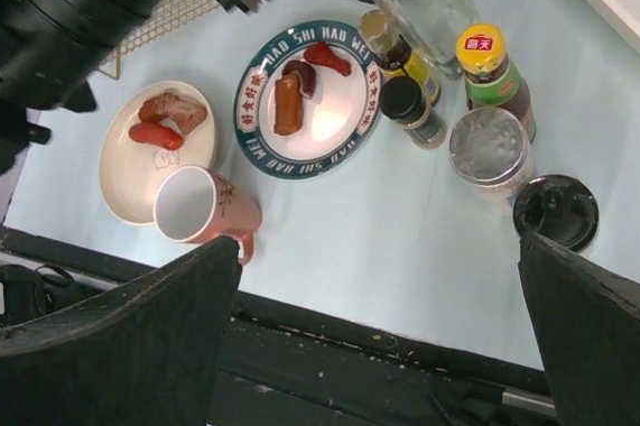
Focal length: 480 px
**Question:** If pixels are streamed from the bottom row upward, does the dark-lidded jar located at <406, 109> arrive before the mug?
**Answer:** no

**Question:** Which of the mug or the yellow-capped bottle located at <400, 61> does not have the other one to its right, from the camera's view?
**Answer:** the yellow-capped bottle

**Question:** When the gripper slides sideways to push the mug, which side of the gripper trails, right or left, from the camera's view?
**Answer:** right

